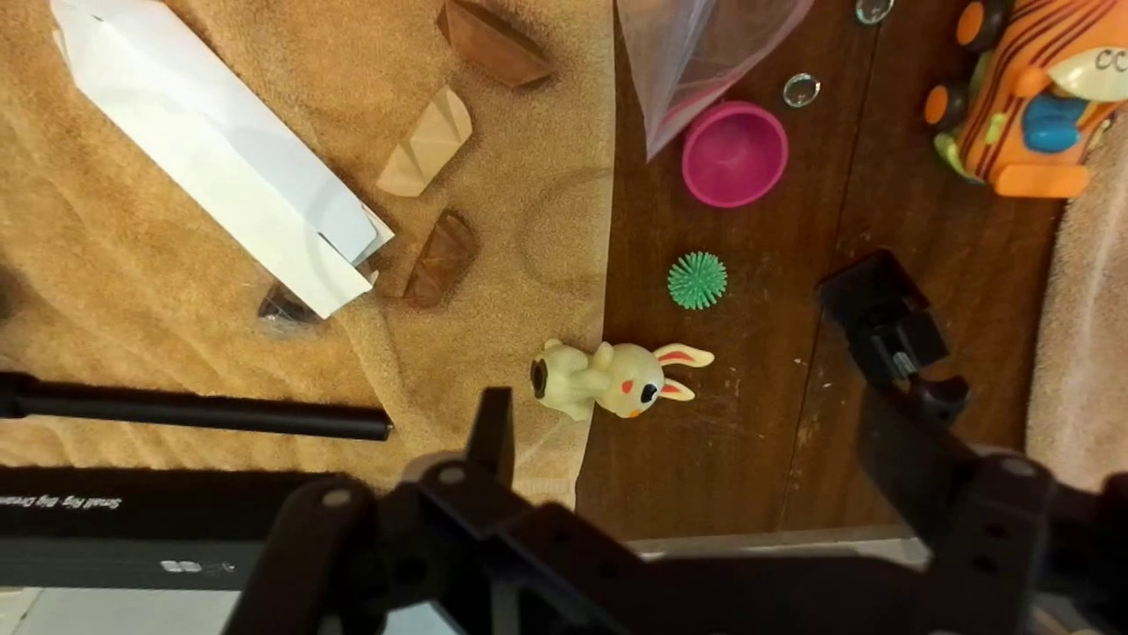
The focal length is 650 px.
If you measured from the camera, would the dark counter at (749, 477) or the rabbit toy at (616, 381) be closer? rabbit toy
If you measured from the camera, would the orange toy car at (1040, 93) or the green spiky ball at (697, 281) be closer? orange toy car
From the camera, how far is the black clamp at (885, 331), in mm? 404
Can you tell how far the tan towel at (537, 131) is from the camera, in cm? 38.1
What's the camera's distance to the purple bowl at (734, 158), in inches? 15.5
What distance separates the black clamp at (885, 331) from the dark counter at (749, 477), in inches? 9.6
